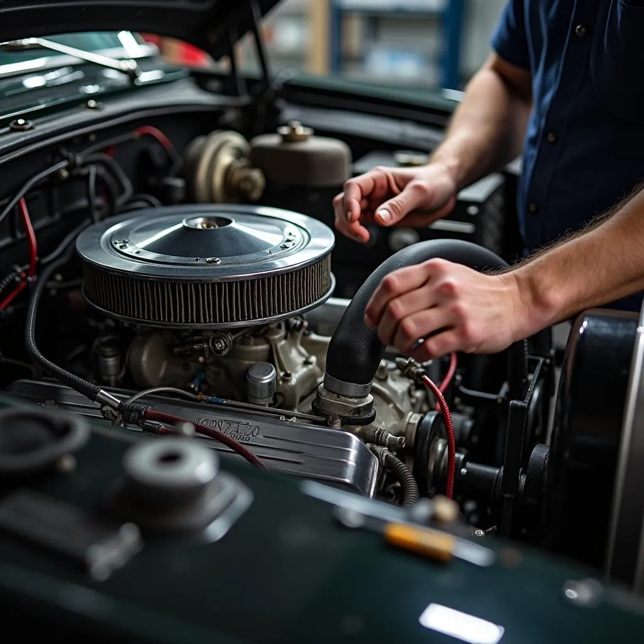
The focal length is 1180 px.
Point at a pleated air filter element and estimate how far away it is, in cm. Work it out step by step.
Position in the image: (205, 265)
Endpoints: (83, 268), (329, 263)
Apparent size = √((329 − 83)² + (268 − 263)²) = 246 px
True size ≈ 31.5 cm
Distance from the camera = focal length × true size ÷ apparent size = 1180 × 31.5 ÷ 246 = 151.1 cm
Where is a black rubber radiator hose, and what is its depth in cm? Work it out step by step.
Position in the image: (365, 340)
Endpoints: (326, 355), (506, 266)
Apparent size = √((506 − 326)² + (355 − 266)²) = 201 px
True size ≈ 24.8 cm
Distance from the camera = focal length × true size ÷ apparent size = 1180 × 24.8 ÷ 201 = 145.6 cm
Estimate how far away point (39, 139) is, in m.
1.69
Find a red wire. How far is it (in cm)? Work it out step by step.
Position in the image: (449, 436)
Endpoints: (425, 375), (451, 498)
Apparent size = √((451 − 425)² + (498 − 375)²) = 126 px
True size ≈ 15.6 cm
Distance from the camera = focal length × true size ÷ apparent size = 1180 × 15.6 ÷ 126 = 146.1 cm
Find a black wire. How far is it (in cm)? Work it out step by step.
Position in the image: (31, 334)
Endpoints: (40, 274), (64, 383)
Apparent size = √((64 − 40)² + (383 − 274)²) = 112 px
True size ≈ 14.1 cm
Distance from the camera = focal length × true size ÷ apparent size = 1180 × 14.1 ÷ 112 = 148.6 cm
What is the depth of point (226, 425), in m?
1.42
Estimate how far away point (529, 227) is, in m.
1.89
